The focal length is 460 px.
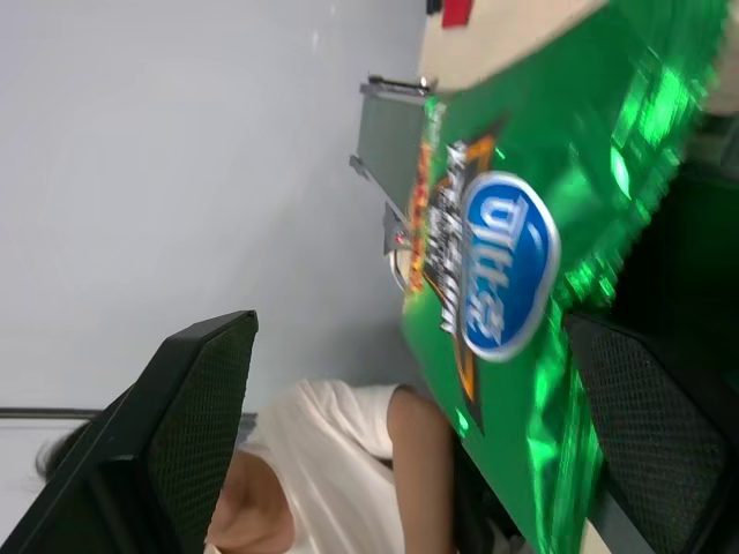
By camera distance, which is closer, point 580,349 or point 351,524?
point 580,349

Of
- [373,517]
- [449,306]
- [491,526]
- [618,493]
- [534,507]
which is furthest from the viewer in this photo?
[373,517]

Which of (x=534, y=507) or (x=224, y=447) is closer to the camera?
(x=224, y=447)

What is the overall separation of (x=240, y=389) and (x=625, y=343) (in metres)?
0.073

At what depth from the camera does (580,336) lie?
0.298 ft

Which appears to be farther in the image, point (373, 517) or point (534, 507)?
point (373, 517)

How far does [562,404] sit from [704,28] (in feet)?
0.252

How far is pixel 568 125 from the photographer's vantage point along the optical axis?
0.326 feet

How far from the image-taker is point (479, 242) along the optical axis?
13.4cm

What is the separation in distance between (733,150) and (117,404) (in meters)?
0.118

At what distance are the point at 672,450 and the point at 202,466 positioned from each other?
7.3cm

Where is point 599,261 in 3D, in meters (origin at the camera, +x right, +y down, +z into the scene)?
(0.048, -0.005, 0.095)

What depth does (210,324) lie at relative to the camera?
0.087 m

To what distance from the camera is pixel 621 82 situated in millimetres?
87

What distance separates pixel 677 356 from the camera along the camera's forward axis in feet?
0.236

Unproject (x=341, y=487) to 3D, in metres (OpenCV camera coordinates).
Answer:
(-0.045, 0.307, 0.677)

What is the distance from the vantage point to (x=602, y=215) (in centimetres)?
9.3

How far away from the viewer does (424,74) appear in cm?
55.9

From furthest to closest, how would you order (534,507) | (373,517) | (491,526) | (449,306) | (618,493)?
(373,517) > (491,526) > (449,306) > (534,507) > (618,493)

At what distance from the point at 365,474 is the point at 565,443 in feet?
2.083

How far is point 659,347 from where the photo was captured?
0.241ft

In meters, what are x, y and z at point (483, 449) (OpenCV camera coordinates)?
(0.034, 0.051, 0.139)

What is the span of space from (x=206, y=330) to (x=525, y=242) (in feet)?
0.250
